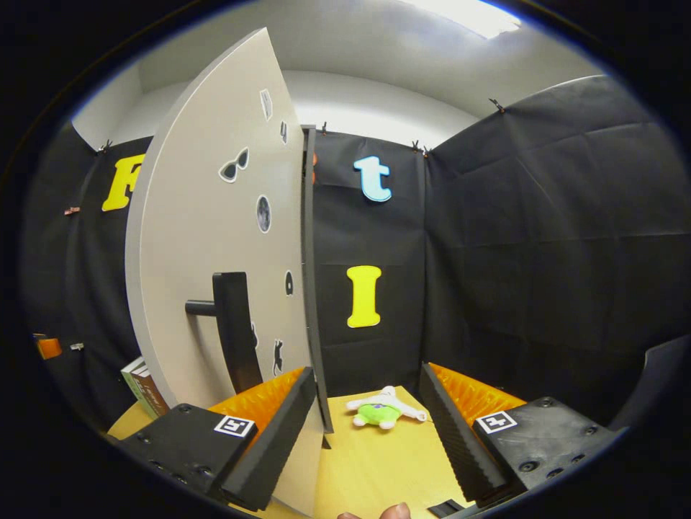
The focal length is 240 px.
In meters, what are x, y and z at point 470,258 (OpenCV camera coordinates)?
(0.544, -0.008, 0.907)

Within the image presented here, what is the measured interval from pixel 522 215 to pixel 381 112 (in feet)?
3.702

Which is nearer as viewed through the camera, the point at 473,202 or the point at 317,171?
the point at 473,202

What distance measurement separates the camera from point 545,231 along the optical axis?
0.540 metres

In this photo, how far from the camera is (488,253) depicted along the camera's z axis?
31.74 inches

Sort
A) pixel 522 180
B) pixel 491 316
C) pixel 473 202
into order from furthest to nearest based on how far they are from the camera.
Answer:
pixel 473 202, pixel 491 316, pixel 522 180

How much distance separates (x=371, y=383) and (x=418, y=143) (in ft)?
5.451

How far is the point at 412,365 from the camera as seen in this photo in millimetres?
1181

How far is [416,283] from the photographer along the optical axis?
119.1 centimetres

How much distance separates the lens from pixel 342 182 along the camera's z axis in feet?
3.477

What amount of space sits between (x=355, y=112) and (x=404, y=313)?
136.5cm

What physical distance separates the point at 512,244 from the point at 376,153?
868mm

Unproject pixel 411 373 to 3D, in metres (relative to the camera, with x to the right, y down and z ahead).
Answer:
(0.381, 0.762, 1.180)

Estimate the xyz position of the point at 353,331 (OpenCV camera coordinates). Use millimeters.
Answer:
(33, 389, 1060)

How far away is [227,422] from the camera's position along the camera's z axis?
0.064m

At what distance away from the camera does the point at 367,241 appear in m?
1.097

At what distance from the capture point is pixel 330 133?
104.8 centimetres

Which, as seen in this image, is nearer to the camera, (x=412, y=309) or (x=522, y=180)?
(x=522, y=180)

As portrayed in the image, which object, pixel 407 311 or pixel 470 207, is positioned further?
pixel 407 311

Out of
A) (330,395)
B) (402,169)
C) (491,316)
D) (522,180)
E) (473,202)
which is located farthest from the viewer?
(402,169)

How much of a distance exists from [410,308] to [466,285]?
361mm

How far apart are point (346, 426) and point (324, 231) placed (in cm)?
89.0

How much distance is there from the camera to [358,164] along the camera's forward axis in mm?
1082
